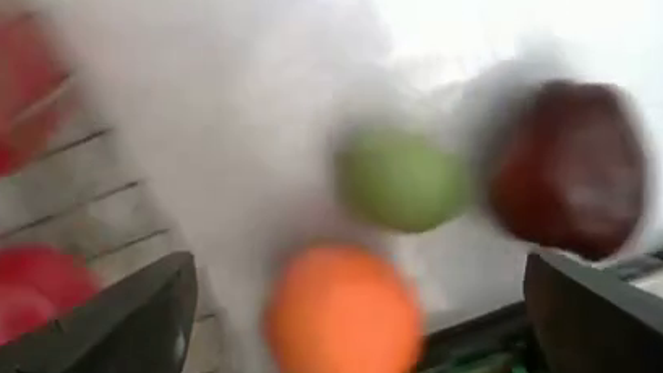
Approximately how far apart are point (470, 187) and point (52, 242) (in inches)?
8.31

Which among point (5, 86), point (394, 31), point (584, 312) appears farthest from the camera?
point (394, 31)

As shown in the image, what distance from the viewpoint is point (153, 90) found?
231mm

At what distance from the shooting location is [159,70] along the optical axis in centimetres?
22.8

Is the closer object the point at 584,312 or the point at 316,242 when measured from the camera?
the point at 584,312

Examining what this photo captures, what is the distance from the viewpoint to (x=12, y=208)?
24.8 cm

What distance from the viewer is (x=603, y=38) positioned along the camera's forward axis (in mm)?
240

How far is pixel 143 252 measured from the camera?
0.858 ft

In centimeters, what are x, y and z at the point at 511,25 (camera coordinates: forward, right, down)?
(23.4, 7.9, -7.1)

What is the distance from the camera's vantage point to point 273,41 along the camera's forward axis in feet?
0.75

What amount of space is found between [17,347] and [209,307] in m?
0.22

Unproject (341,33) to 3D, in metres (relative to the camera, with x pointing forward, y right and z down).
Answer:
(0.229, 0.004, -0.067)

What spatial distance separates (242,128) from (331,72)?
48 millimetres

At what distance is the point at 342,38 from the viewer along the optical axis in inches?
9.06

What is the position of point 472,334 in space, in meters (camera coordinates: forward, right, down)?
(0.290, 0.077, 0.081)

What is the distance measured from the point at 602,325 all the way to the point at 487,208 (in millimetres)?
190

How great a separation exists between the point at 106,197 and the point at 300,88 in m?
0.11

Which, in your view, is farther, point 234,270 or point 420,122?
point 234,270

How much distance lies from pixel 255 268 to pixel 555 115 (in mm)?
159

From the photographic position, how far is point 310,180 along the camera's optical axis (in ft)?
0.84

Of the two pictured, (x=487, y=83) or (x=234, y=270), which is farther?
(x=234, y=270)

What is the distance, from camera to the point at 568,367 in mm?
93

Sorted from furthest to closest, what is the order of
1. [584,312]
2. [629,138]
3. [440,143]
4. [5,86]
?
[440,143]
[629,138]
[5,86]
[584,312]
